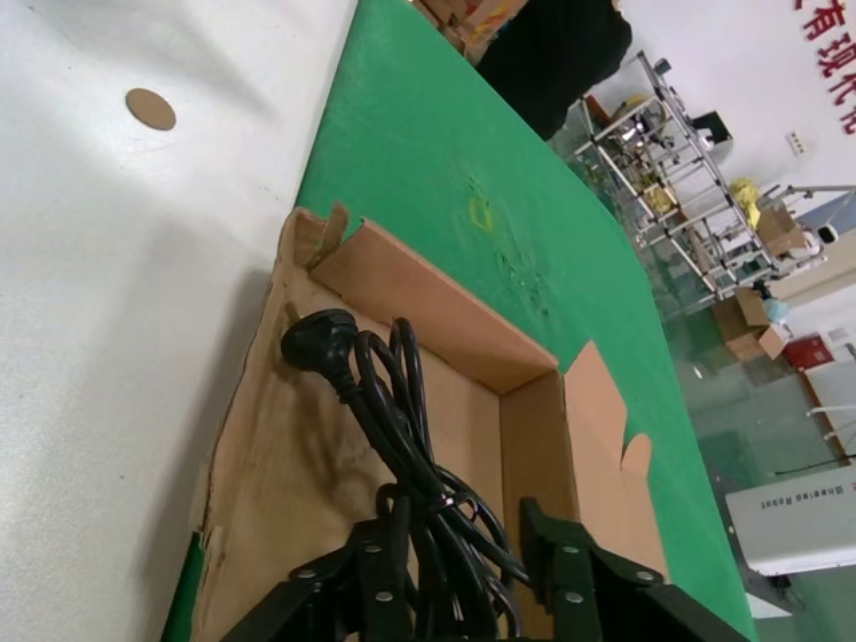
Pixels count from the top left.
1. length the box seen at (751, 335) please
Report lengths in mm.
About 601 mm, I think.
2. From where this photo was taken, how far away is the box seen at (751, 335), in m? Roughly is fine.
Depth: 4.69 m.
